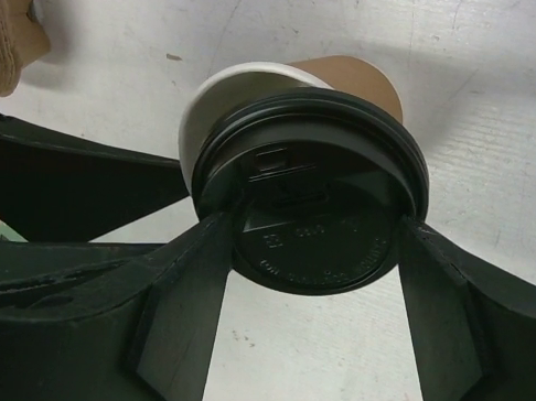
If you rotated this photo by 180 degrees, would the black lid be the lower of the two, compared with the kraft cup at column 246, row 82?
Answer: no
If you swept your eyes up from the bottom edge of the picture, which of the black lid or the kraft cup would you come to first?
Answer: the black lid
